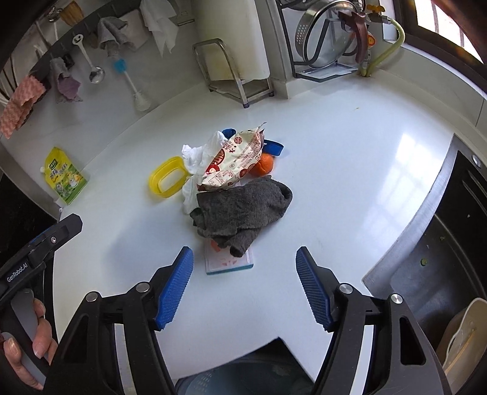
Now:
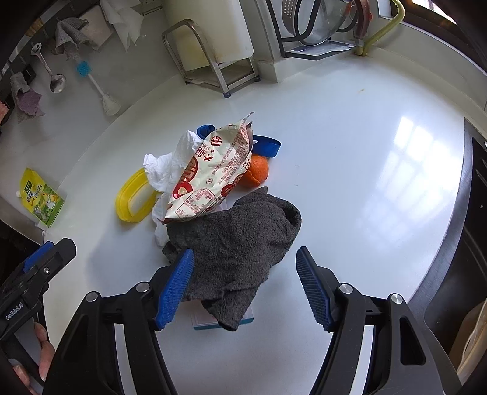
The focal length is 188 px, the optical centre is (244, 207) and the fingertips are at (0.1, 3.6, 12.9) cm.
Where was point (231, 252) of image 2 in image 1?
[243, 209]
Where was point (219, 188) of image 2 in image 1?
[238, 171]
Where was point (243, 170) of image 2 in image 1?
[255, 161]
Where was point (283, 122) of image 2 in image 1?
[288, 132]
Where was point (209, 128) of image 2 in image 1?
[231, 131]
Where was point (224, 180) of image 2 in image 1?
[242, 166]
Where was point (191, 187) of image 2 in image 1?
[219, 168]
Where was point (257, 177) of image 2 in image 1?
[265, 168]
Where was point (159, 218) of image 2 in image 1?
[187, 193]
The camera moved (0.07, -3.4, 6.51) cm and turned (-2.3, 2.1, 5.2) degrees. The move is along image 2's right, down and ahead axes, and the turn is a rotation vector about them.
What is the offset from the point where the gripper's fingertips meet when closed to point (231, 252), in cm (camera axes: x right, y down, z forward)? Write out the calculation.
Same point in image 1: (243, 209)
Lens distortion: small
With the camera's turn undone = (243, 209) rotated by (2.3, -2.1, -5.2) degrees = (236, 202)
Parallax in y = 202 − 252 = -50 px
Pixels from centre = 202 − 207 = -5 px
Depth = (focal length × move down − pixels from centre × move ahead) / parallax = (188 × (-3.4) − (-5) × 6.51) / (-50) = (-639.2 − (-32.55)) / (-50) = -606.65 / (-50) = 12.1 cm
Right of the camera = (x − centre x) × depth / focal length = (231 − 244) × 12.1 / 188 = -0.8 cm
Down from the camera = (y − centre y) × depth / focal length = (252 − 207) × 12.1 / 188 = 2.9 cm
From the fingertips = (right, down, depth) − fingertips = (-0.8, 2.9, 12.1) − (0.1, 3.6, 12.9) = (-0.9, -0.7, -0.8) cm
Between the fingers? yes
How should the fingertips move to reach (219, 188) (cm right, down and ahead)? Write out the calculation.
Same point in image 1: (238, 171)
Lens distortion: small
With the camera's turn undone = (238, 171) rotated by (2.3, -2.1, -5.2) degrees = (227, 164)
Parallax in y = 164 − 188 = -24 px
Pixels from centre = 164 − 207 = -43 px
Depth = (focal length × move down − pixels from centre × move ahead) / parallax = (188 × (-3.4) − (-43) × 6.51) / (-24) = (-639.2 − (-279.93)) / (-24) = -359.27 / (-24) = 15.0 cm
Right of the camera = (x − centre x) × depth / focal length = (219 − 244) × 15.0 / 188 = -2.0 cm
Down from the camera = (y − centre y) × depth / focal length = (188 − 207) × 15.0 / 188 = -1.5 cm
From the fingertips = (right, down, depth) − fingertips = (-2.0, -1.5, 15.0) − (0.1, 3.6, 12.9) = (-2.1, -5.1, 2.1) cm
Between the fingers? no
